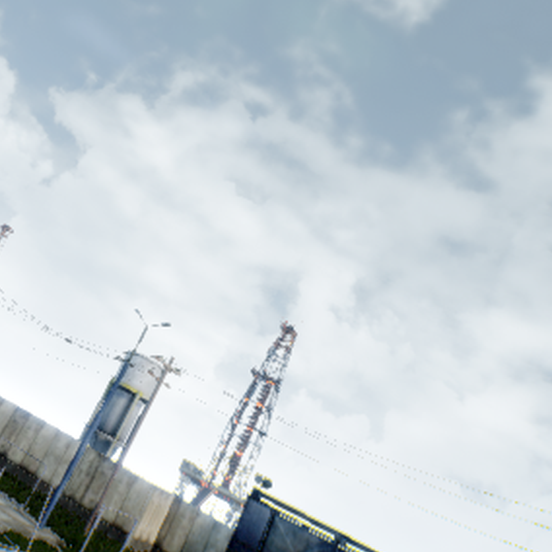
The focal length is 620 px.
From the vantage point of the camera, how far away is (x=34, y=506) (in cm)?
3205

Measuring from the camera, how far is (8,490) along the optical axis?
32180 millimetres

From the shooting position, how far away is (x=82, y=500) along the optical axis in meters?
37.2

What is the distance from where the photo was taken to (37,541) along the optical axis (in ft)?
81.0

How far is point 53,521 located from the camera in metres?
30.8

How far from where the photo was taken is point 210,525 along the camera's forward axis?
38746 millimetres
